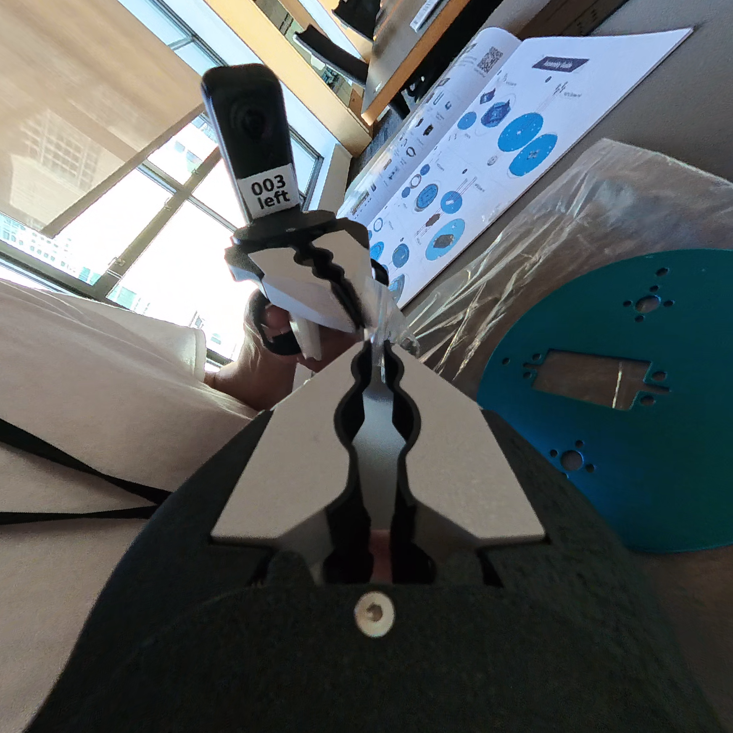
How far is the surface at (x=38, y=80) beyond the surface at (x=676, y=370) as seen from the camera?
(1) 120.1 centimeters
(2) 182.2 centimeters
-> 2
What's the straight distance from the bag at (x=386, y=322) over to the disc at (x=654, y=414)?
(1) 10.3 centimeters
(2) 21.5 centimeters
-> 1
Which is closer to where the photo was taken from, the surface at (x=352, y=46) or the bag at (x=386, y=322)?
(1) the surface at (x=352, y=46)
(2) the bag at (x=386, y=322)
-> 2
